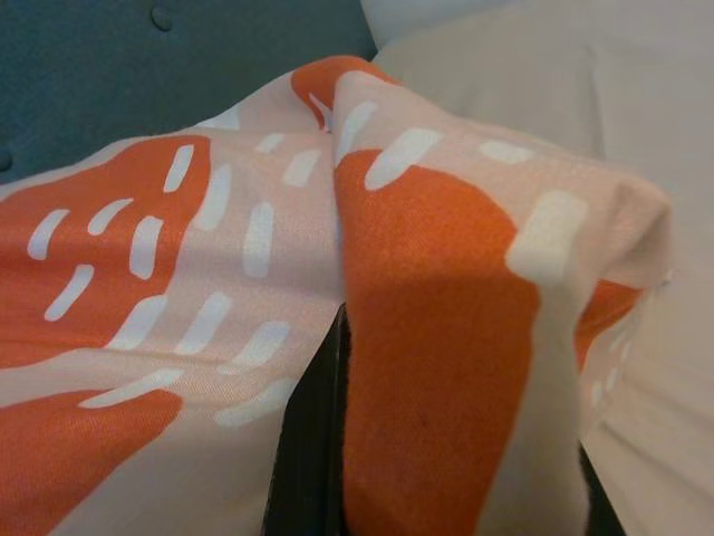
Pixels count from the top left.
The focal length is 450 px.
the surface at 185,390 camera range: 10 cm
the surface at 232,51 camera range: 52 cm
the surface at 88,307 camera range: 12 cm
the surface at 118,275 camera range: 12 cm
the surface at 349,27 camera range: 78 cm
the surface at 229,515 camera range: 8 cm
